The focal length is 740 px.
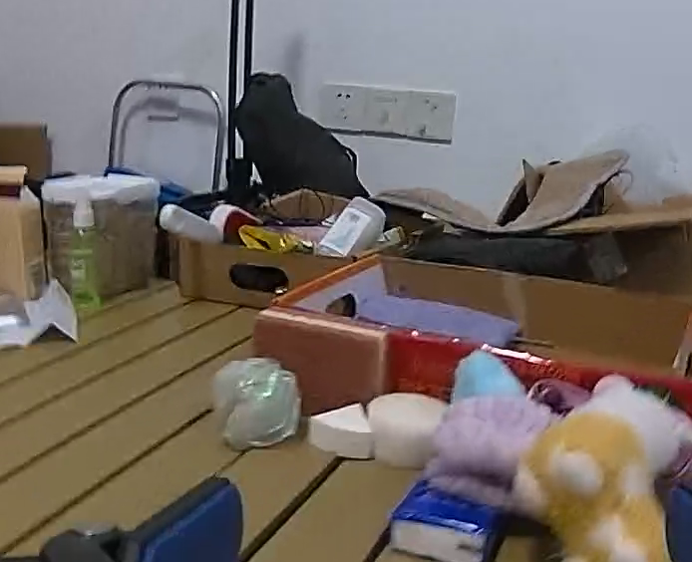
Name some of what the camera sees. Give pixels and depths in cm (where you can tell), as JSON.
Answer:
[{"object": "yellow-and-white plush toy", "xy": [600, 493], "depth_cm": 31.3}, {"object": "green shimmering mesh ball", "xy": [256, 404]}, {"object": "blue tissue pack", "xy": [451, 528], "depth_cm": 36.4}, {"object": "orange-red cardboard box", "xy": [555, 371], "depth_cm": 47.6}, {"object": "white wedge sponge", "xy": [343, 430], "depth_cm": 47.3}]

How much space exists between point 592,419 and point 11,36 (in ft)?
5.74

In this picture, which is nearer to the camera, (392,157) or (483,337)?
(483,337)

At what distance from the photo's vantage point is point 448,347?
507 millimetres

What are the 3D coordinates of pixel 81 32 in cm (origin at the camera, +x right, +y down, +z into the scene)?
(-61.6, -56.3, 155.4)

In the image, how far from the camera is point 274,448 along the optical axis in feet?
1.57

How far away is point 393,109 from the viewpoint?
131.5cm

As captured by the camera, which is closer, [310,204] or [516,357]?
[516,357]

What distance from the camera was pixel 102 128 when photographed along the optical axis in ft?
5.17

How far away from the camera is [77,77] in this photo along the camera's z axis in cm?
157.9

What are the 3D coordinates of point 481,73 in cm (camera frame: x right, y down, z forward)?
(22.6, -36.2, 123.7)

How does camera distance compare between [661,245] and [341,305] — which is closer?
[341,305]

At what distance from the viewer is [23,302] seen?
0.76 metres

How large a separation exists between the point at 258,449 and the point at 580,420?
0.23 m

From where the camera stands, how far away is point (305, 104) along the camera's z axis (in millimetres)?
1380

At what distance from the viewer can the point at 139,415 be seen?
0.52 metres

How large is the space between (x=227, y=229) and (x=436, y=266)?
9.87 inches

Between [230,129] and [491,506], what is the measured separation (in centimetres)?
90.1
